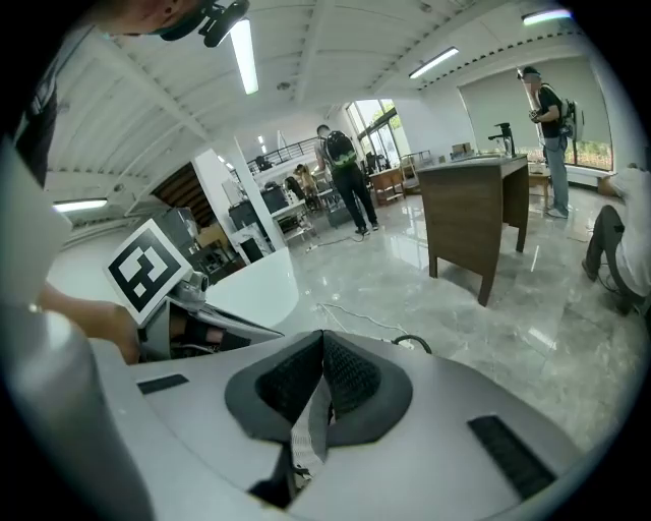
Question: Work out how far the point at <221, 187> is from the camera's viewpoint.
Answer: 3.42 metres

Question: Is the point at <319, 232> less than 8 metres out from the lens? Yes or no?
Answer: yes

Question: How much further away from here is the point at <280, 193> than the point at <350, 286>?
Answer: 1.83 metres

Question: how far away is the point at <393, 261> from the camera in this shot
Answer: 1.44 metres

Question: Tell me the distance from the camera to the point at <403, 229>.
Answer: 1.96 metres

Question: I'd like the distance from the camera to the point at <437, 355>.
Answer: 0.57 metres

